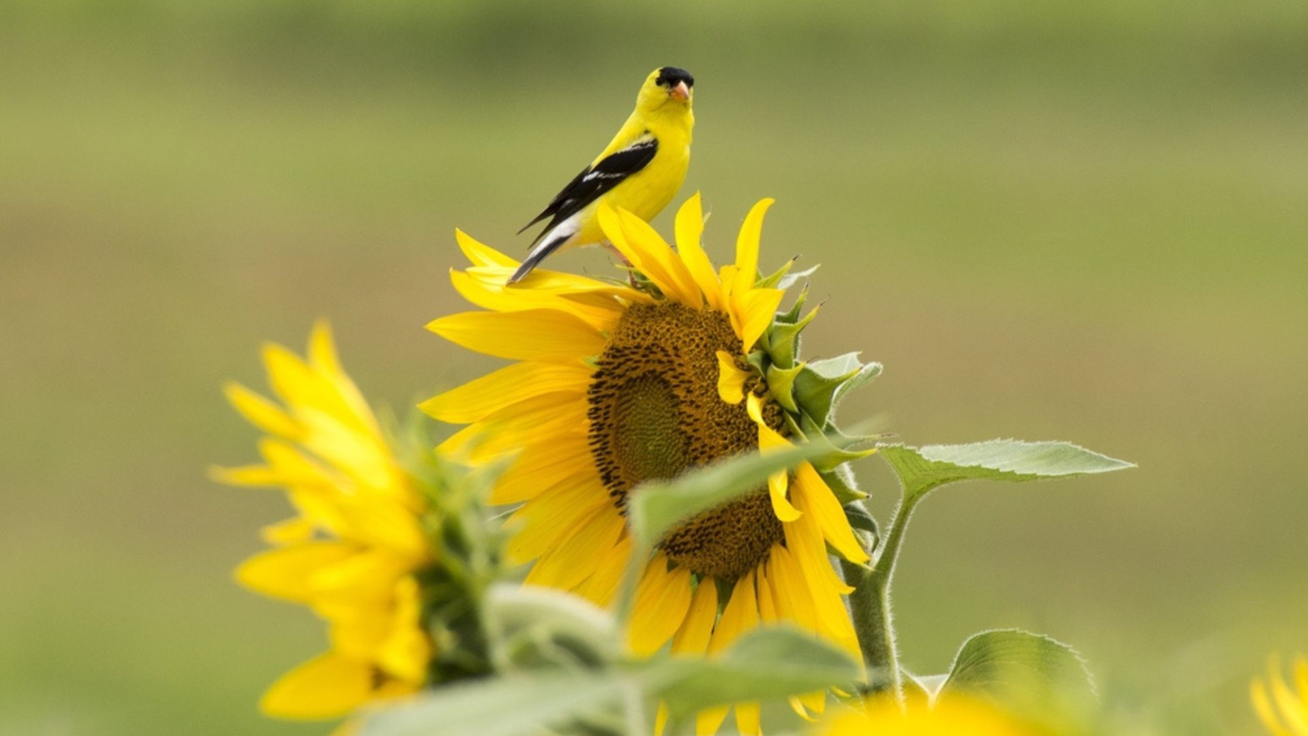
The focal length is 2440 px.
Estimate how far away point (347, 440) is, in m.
0.475
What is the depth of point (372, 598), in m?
0.480
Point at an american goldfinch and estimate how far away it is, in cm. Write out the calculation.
Pixel: (624, 169)
Endpoints: (514, 282), (692, 78)
Span in the image = sqrt((692 - 514)**2 + (282 - 78)**2) = 271 px
True span ~ 13.0 cm
Depth = focal length * true span / span in the image = 2440 * 13.0 / 271 = 117.0 cm
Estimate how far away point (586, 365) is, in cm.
77.8
